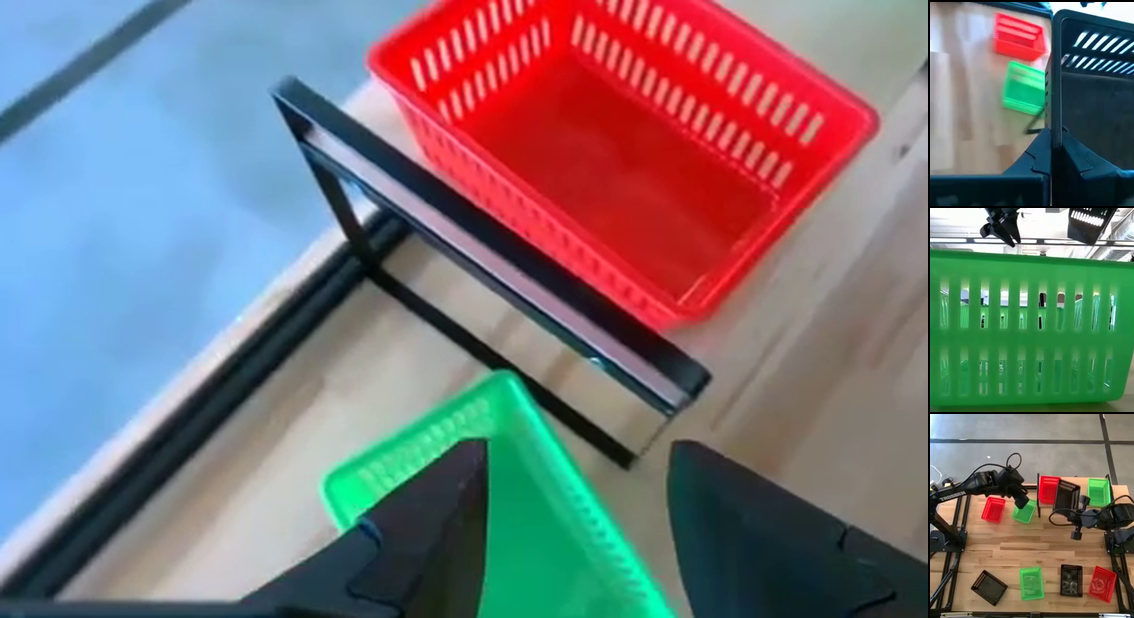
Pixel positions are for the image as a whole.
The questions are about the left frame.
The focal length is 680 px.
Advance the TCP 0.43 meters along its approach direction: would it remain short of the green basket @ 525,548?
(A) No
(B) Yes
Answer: A
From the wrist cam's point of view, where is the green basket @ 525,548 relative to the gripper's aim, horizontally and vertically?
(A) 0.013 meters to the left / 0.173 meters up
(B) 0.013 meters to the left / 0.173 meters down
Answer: B
